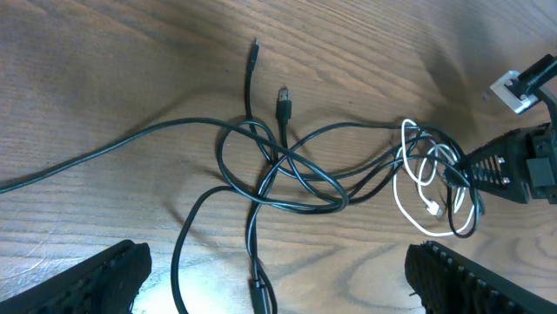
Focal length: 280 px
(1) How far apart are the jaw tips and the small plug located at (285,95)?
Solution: It measures 22.1 cm.
